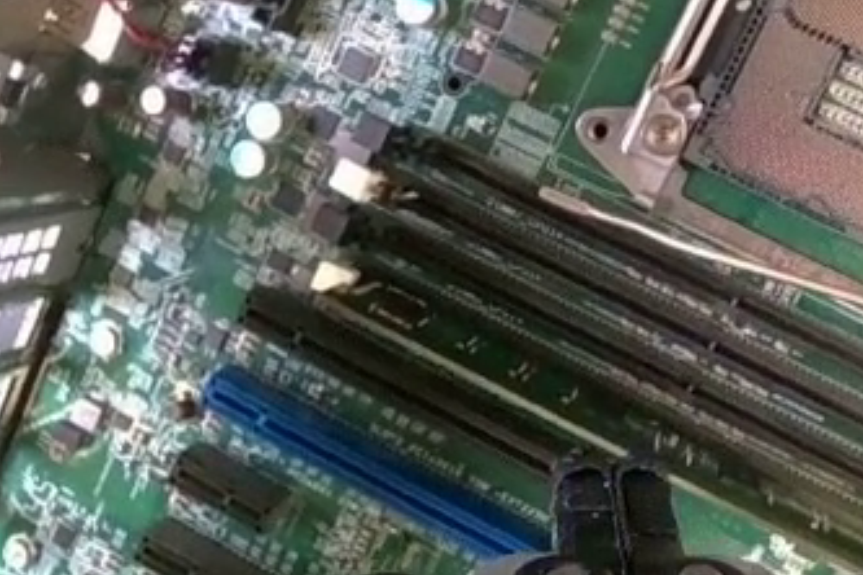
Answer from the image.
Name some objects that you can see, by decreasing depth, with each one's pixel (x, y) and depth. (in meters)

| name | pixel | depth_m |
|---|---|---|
| black expansion slot | [208, 475] | 0.224 |
| blue expansion slot | [307, 433] | 0.218 |
| black memory slot | [340, 350] | 0.216 |

